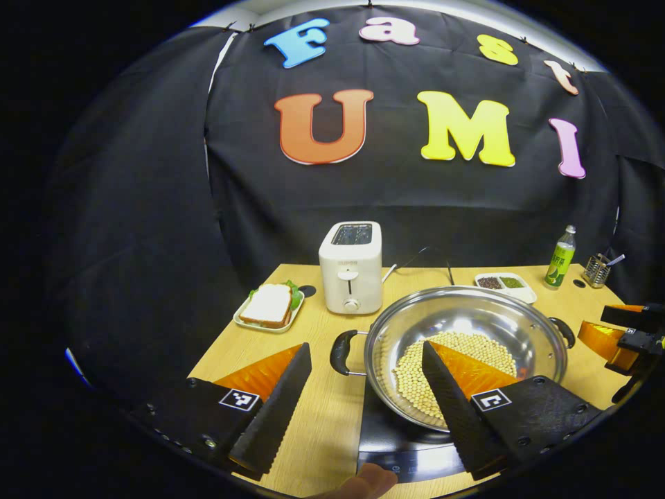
Prompt: The steel pot at 471,312 to the sandwich at 270,308, how far in inches?
Response: 14.8 inches

Prompt: What's the camera's distance to point 253,249 in inches?
Response: 29.4 inches

Prompt: Camera-to-white toaster at 349,267 range in inches?
Response: 15.6 inches

Prompt: Which of the sandwich at 270,308 and the steel pot at 471,312 is at the front, depth-wise?
Response: the steel pot

Prompt: In this picture, how far from the camera is point 501,281 in inches?
Response: 18.0 inches

Prompt: Depth estimate for point 510,256, please. I need it in inches.
Response: 24.4 inches

Prompt: distance camera point 495,280
I need it in inches.
Response: 18.5 inches

